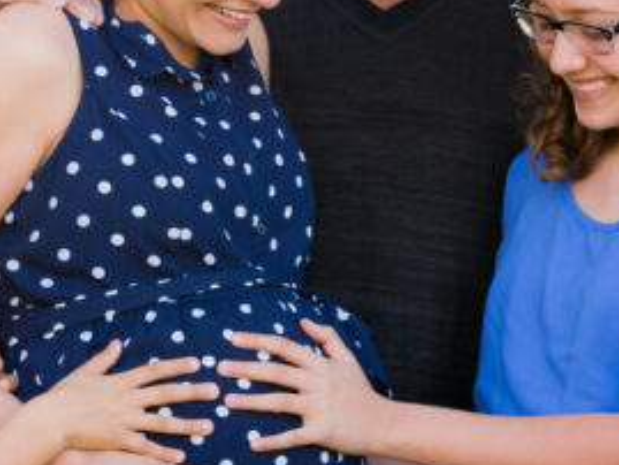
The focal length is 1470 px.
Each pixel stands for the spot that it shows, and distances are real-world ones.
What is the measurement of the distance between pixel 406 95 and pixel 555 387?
0.68 m

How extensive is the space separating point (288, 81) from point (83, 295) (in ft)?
2.70

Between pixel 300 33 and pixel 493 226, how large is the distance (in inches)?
20.6

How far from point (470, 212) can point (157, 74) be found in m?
0.80

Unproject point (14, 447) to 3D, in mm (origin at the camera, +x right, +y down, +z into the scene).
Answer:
(-399, 291, 2008)

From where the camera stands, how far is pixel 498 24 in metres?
2.86

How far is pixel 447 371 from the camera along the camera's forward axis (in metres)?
2.74

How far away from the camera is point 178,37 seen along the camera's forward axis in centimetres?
225

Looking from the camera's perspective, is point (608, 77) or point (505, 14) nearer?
point (608, 77)

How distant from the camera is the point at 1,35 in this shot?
6.82 feet

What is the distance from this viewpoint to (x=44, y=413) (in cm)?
204

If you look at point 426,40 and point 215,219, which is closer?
point 215,219

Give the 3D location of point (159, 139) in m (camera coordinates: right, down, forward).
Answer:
(-0.22, -0.14, 2.18)

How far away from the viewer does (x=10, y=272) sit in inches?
83.9

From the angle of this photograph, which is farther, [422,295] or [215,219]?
[422,295]

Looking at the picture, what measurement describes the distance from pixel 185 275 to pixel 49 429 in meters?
0.31

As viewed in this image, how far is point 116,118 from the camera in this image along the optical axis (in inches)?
84.3

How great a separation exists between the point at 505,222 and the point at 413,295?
22cm

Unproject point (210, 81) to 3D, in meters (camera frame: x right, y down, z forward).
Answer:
(-0.16, -0.24, 2.33)

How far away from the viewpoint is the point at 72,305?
2.14 m

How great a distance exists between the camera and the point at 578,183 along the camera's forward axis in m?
2.54
